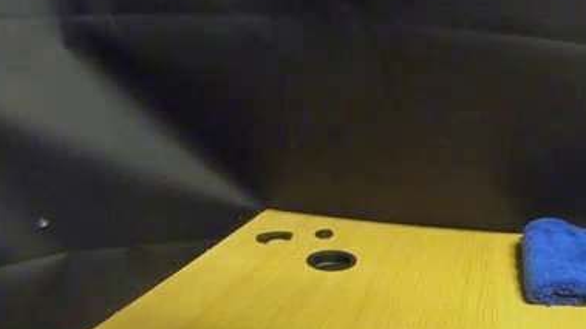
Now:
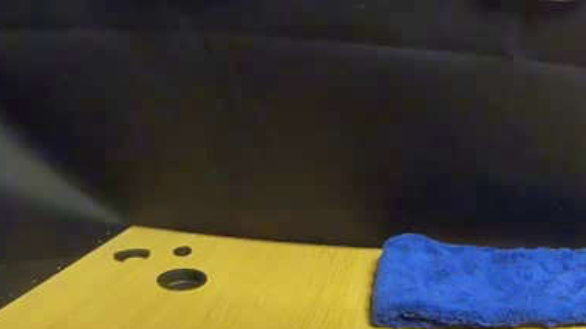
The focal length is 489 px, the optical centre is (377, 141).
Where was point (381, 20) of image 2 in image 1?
[539, 15]
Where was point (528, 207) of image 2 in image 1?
out of view
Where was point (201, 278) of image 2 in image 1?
[350, 259]
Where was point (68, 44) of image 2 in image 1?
[221, 28]
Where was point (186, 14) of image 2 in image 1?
[349, 2]
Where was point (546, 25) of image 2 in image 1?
out of view
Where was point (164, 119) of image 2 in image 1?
[319, 104]
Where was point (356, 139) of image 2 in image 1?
[510, 127]
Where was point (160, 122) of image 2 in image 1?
[314, 107]
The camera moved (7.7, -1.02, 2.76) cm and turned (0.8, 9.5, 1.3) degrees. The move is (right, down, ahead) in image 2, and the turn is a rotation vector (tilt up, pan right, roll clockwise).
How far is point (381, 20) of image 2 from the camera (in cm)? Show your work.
Same point in image 1: (539, 15)
Lens distortion: too large to triangulate
Depth by eye ≈ 45.0 cm
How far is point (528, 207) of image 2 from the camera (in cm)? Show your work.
Same point in image 1: out of view, so can't triangulate
Depth by eye ≈ 51.9 cm
